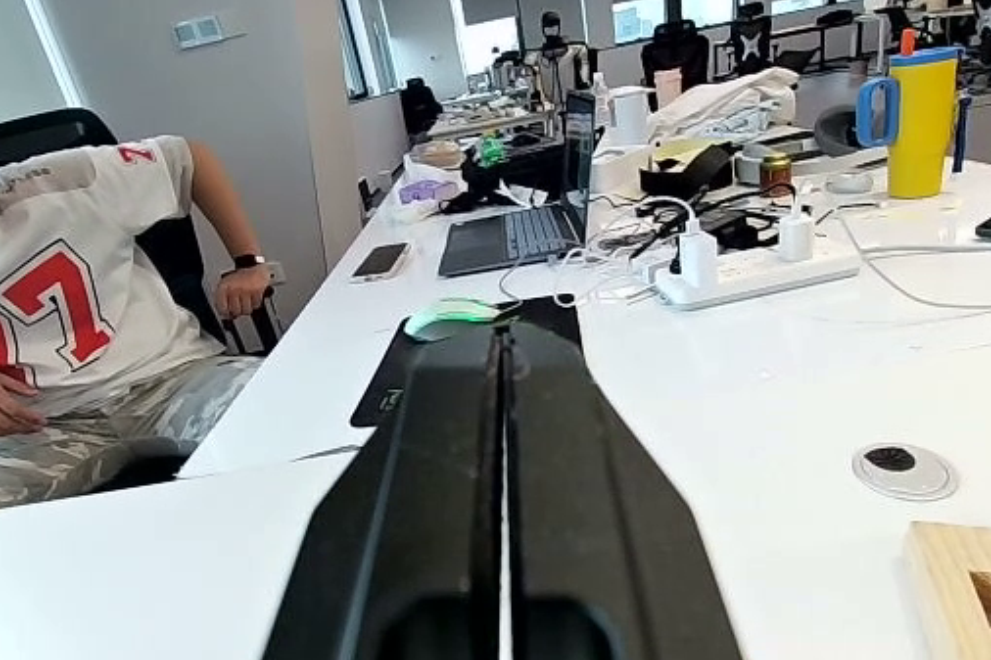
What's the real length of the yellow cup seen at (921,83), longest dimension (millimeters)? roughly 202 mm
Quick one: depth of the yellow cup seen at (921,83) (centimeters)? roughly 83.5 cm
